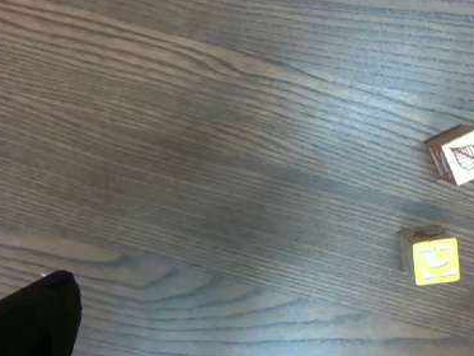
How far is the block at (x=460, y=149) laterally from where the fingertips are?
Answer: Right by 4.4 inches.
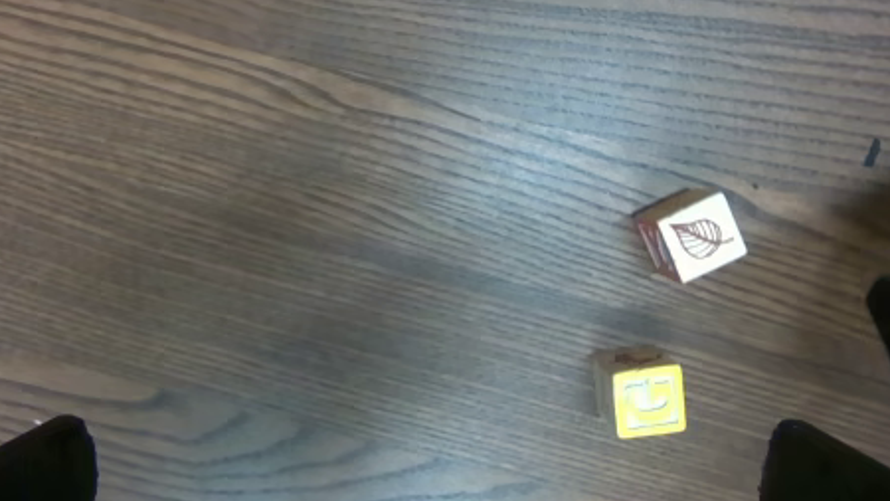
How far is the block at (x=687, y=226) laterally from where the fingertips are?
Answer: Right by 4.4 inches.
